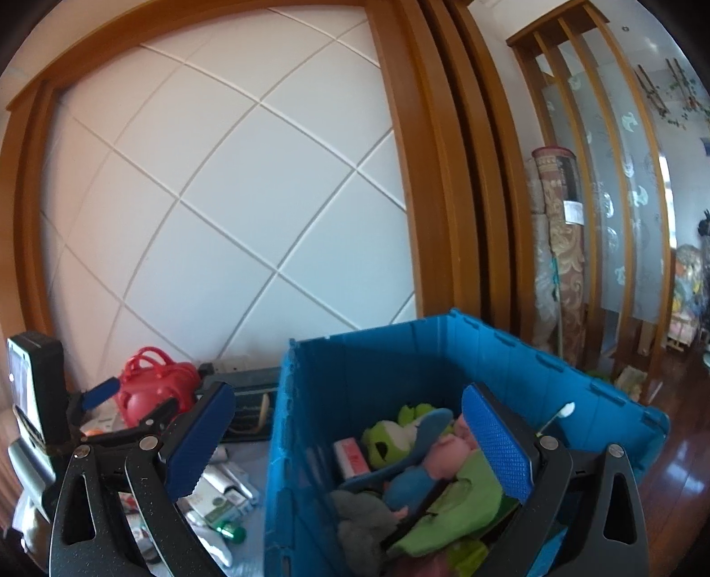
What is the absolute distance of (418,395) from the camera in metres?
0.646

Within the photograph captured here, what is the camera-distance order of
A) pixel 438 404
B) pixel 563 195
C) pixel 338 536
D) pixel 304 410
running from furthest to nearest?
pixel 563 195 → pixel 438 404 → pixel 304 410 → pixel 338 536

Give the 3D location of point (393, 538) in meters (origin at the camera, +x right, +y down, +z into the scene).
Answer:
(0.054, 0.329, 0.253)

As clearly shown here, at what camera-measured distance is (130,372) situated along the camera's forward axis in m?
0.572

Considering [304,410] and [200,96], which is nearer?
[304,410]

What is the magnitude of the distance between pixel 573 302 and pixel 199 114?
1597mm

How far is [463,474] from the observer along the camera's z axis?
1.015 ft

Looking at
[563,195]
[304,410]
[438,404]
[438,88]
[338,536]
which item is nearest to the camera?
[338,536]

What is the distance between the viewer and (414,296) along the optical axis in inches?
35.19

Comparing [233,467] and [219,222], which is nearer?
[233,467]

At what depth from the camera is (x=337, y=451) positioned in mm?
498

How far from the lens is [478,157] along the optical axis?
31.20 inches

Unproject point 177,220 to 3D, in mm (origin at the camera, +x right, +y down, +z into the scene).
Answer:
(-577, -231, 753)

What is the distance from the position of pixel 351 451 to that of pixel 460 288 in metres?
0.589

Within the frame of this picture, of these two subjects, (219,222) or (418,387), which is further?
(219,222)

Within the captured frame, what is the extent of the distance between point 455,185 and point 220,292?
32.01 inches

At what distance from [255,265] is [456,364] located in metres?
0.651

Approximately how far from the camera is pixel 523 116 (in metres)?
0.990

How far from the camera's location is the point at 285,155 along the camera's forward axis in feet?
2.642

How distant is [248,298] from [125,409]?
0.542m

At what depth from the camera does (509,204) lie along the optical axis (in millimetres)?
866

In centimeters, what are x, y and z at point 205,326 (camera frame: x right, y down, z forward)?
(-49.9, 12.3, 82.2)

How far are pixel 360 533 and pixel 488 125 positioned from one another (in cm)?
114.3
